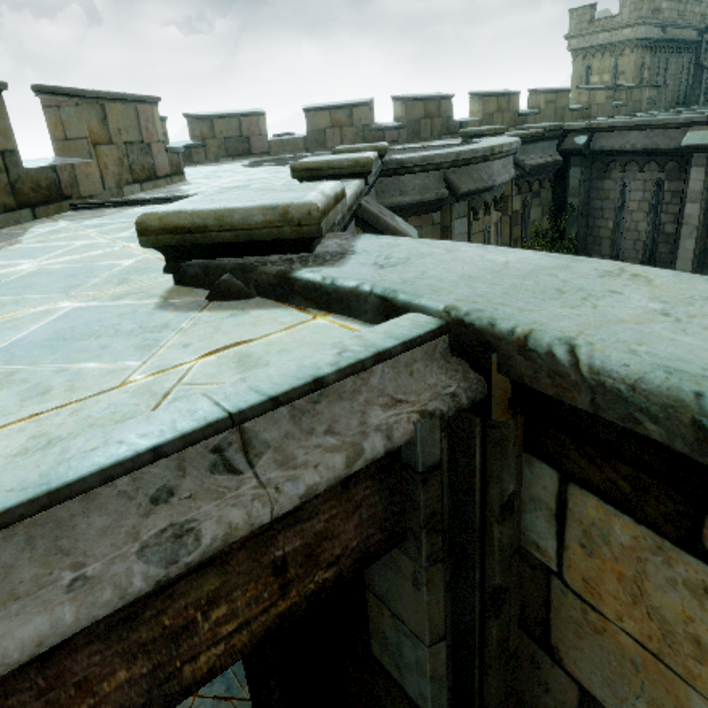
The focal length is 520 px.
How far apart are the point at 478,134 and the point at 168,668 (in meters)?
14.4

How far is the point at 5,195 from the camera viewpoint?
5390 millimetres

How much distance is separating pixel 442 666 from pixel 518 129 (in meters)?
16.7

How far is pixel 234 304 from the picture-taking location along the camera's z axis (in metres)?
2.30

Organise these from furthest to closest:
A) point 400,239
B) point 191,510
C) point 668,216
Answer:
1. point 668,216
2. point 400,239
3. point 191,510

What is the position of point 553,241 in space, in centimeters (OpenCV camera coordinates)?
(694, -398, 1778)

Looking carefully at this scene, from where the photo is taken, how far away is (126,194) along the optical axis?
767 cm

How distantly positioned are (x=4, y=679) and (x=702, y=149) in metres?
16.4

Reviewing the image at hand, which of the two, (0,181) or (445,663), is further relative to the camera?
(0,181)

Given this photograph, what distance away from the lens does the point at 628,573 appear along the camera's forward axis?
5.00ft

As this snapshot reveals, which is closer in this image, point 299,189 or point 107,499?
point 107,499

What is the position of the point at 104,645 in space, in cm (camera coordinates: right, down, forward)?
(-52, 61, 112)

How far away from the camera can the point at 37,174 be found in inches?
230

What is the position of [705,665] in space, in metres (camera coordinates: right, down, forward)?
(0.90, 0.79, 1.39)

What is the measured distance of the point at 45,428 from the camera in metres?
1.41

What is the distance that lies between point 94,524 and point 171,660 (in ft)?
1.35

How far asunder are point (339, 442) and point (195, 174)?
11147mm

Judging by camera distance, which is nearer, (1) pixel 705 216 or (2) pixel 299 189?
(2) pixel 299 189

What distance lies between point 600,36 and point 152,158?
94.2 feet

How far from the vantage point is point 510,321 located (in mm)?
1497

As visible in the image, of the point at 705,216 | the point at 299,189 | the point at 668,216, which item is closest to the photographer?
the point at 299,189

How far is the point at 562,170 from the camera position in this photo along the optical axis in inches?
658

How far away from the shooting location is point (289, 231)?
2.40 m
